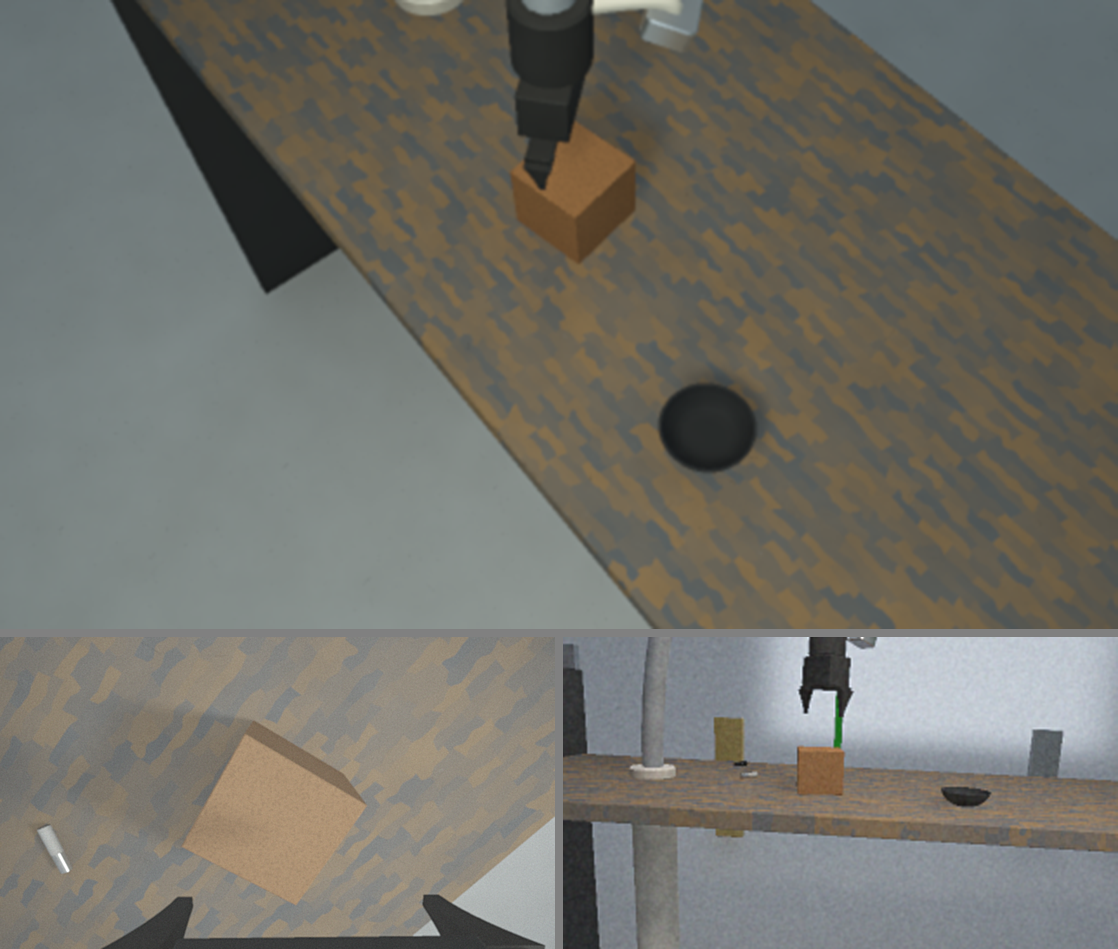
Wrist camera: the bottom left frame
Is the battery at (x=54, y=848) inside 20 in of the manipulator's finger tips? Yes
